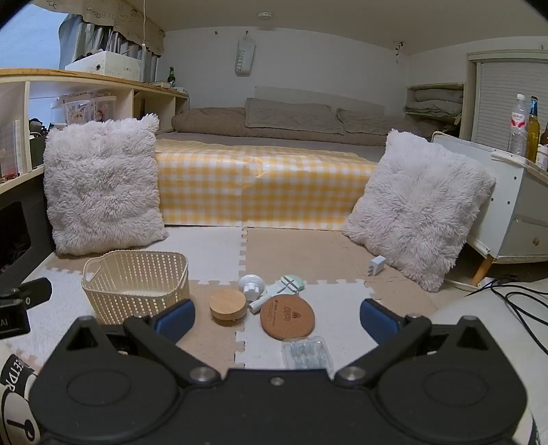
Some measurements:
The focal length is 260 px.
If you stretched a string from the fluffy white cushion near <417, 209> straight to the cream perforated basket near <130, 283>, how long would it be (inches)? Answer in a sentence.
The direct distance between the fluffy white cushion near <417, 209> and the cream perforated basket near <130, 283> works out to 27.5 inches.
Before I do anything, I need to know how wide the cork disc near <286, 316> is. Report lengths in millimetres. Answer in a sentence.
The span of the cork disc near <286, 316> from edge to edge is 99 millimetres.
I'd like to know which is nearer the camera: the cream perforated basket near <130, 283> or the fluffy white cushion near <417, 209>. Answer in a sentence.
In the comparison between the cream perforated basket near <130, 283> and the fluffy white cushion near <417, 209>, the closer to the camera is the cream perforated basket.
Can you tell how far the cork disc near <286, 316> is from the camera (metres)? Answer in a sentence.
From the lens, the cork disc near <286, 316> is about 0.445 metres away.
